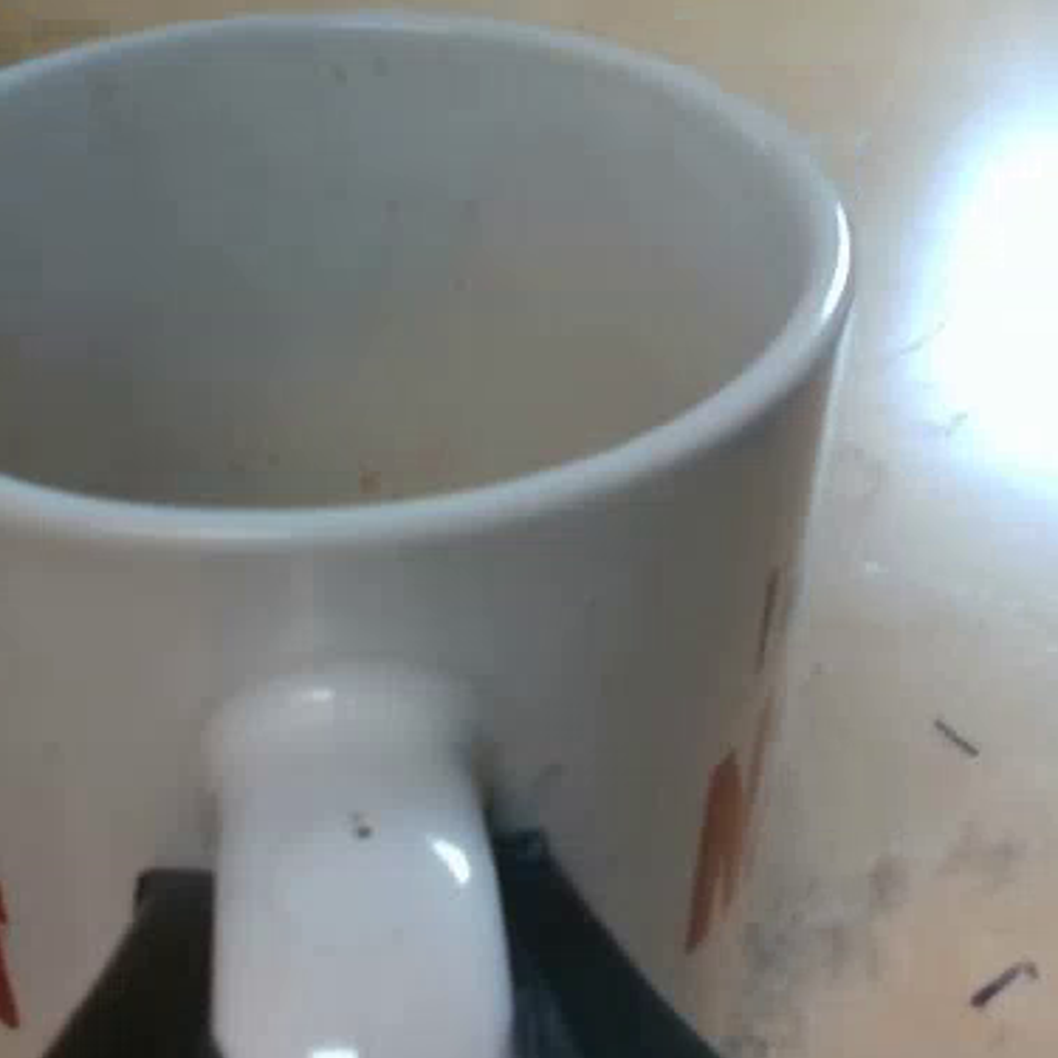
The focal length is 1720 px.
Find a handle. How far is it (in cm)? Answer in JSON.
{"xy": [359, 943], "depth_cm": 9.5}
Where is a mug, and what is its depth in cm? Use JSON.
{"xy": [308, 404], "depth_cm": 19.4}
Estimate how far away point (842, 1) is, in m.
0.400
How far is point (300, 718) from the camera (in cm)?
11.3
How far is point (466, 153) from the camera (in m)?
0.175
